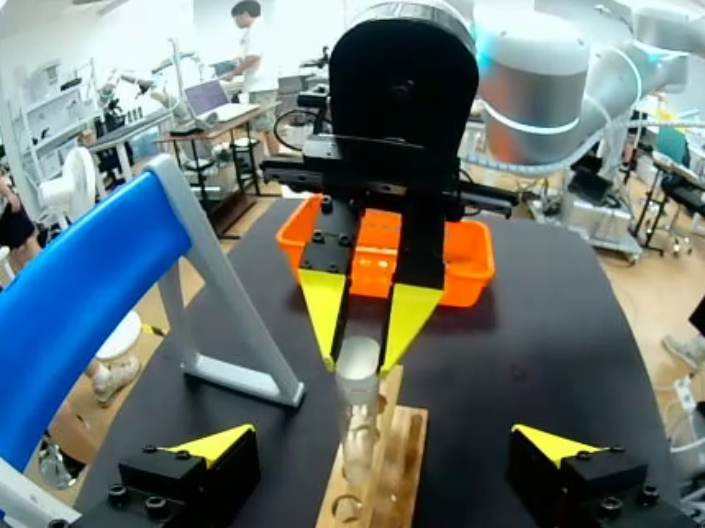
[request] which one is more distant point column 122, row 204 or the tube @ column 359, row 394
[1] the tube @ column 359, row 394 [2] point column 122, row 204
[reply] [2]
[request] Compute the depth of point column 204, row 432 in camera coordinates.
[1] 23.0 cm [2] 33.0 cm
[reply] [2]
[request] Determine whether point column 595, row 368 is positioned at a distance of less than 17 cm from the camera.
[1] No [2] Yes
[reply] [1]
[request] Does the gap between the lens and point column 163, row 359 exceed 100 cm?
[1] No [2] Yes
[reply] [1]
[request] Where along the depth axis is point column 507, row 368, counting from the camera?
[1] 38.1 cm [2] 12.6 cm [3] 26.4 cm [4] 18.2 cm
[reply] [1]
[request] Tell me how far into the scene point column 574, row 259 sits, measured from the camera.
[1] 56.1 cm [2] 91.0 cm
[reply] [1]
